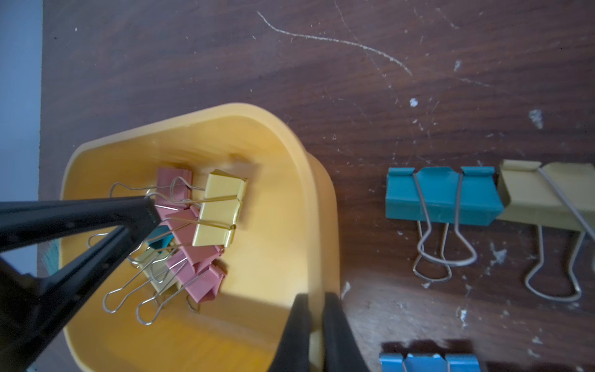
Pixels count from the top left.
Compared with point (143, 60), is point (352, 249) closer to the camera? Answer in JSON. -> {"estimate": true}
How far from the camera would you say point (428, 48) is (millimeters)? A rough figure will do. Answer in JSON. -> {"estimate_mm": 128}
In this image, which is closer: point (484, 15) or point (311, 279)? Answer in JSON. -> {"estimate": "point (311, 279)"}
Tell me how far into the scene point (367, 159) sits, measured from the camera. [millimeters] A rough figure will do. Answer in JSON. -> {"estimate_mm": 140}
Estimate the camera's range to point (65, 274). [millimeters] A rough figure will do. Answer in JSON. -> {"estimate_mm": 100}
